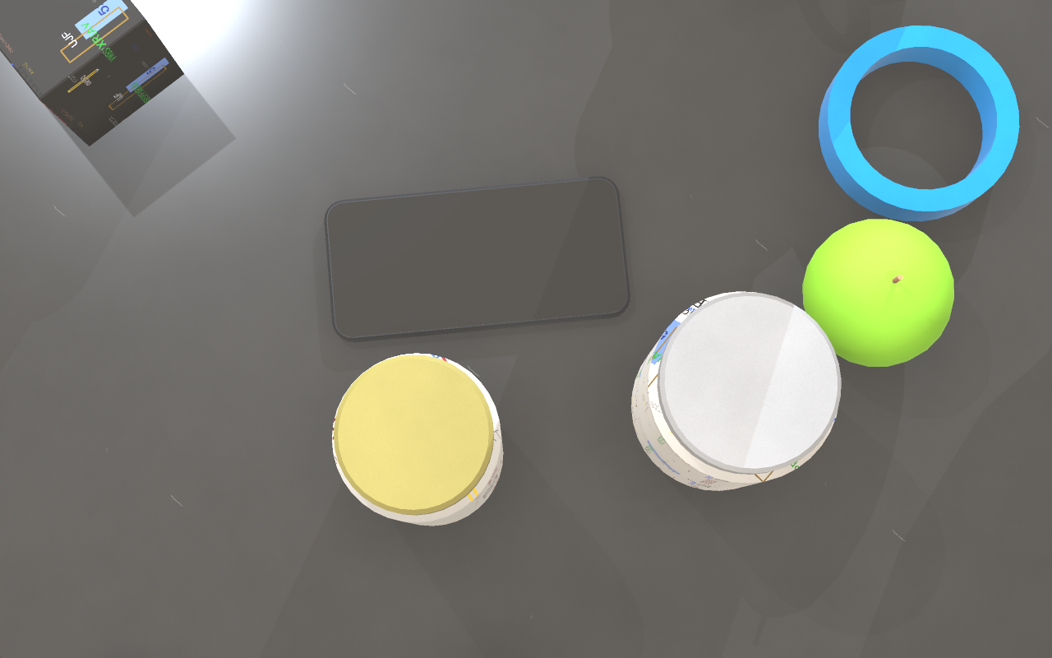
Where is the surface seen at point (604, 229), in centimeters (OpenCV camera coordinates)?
(4.1, -5.1, 77.1)

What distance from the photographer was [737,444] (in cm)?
64.1

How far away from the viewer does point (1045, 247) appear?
78.0 centimetres

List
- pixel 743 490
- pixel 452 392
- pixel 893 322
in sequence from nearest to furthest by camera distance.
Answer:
pixel 452 392
pixel 893 322
pixel 743 490

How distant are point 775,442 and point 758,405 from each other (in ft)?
0.06

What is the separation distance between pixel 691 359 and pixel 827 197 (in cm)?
18.2

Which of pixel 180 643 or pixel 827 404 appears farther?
pixel 180 643

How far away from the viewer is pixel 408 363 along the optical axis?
62.1cm

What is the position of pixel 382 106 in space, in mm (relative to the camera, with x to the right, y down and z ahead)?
(-76, -118, 788)

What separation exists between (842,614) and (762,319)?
19.0 cm

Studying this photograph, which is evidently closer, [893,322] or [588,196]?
[893,322]

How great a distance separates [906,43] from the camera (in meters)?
0.77

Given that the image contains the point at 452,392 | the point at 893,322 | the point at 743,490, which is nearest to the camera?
the point at 452,392

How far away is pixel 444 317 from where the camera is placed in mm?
764

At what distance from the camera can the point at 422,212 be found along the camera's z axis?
77.2 cm

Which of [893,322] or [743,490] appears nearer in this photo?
[893,322]

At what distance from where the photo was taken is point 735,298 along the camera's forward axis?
25.61 inches

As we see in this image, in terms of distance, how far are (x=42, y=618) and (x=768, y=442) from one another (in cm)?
37.8

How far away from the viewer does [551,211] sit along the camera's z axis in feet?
2.53

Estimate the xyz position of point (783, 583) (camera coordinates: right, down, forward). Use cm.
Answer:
(13.1, 12.9, 75.4)

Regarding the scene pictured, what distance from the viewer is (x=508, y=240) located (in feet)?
2.53

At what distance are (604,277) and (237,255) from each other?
192 millimetres

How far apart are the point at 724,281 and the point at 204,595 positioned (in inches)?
12.27
